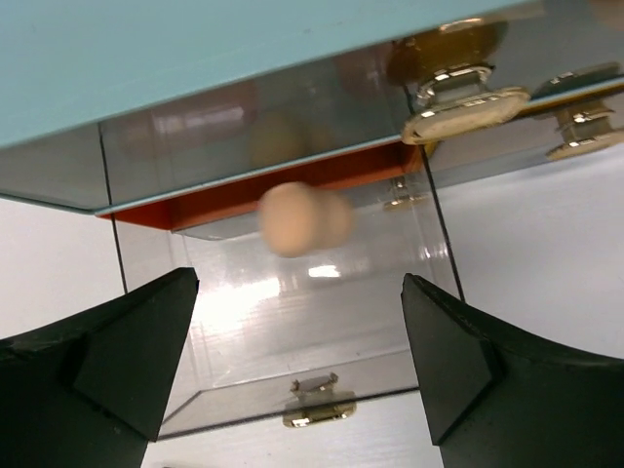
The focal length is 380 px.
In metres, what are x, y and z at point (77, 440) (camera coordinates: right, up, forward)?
(-0.048, -0.041, 0.078)

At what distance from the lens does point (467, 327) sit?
9.0cm

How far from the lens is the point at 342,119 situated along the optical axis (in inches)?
5.53

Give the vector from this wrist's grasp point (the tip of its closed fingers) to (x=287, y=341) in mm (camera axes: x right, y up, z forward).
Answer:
(-15, -71, 173)

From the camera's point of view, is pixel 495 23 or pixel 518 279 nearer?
pixel 495 23

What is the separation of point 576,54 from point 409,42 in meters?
0.071

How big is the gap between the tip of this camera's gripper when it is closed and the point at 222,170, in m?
0.060

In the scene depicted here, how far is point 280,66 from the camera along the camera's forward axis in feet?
0.329

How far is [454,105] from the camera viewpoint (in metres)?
0.120

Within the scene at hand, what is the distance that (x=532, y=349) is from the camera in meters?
0.074

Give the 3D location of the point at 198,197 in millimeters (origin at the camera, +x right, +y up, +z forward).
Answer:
(-75, 27, 253)

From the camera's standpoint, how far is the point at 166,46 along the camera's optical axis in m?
0.105

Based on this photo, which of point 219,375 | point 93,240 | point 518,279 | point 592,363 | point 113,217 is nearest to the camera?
point 592,363

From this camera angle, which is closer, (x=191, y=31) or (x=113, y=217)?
(x=191, y=31)

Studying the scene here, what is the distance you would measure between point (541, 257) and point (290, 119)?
0.263 m

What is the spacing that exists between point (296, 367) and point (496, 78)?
0.260 metres

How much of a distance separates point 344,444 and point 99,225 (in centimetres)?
29.1

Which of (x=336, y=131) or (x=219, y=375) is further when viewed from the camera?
(x=219, y=375)

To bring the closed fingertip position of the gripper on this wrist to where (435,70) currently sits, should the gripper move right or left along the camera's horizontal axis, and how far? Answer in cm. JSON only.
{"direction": "right", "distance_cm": 4.4}

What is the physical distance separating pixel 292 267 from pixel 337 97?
21.9 centimetres

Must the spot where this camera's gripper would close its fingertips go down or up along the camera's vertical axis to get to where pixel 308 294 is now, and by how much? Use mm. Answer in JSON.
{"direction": "down", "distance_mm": 32}

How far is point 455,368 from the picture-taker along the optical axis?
93mm

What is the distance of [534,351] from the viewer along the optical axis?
7.3cm

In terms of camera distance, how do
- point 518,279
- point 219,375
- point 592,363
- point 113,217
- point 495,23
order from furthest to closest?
point 219,375, point 518,279, point 113,217, point 495,23, point 592,363

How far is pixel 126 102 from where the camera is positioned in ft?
0.344

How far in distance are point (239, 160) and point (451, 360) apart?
0.112 metres

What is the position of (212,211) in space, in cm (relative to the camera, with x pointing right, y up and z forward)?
(-6.6, 1.8, 25.3)
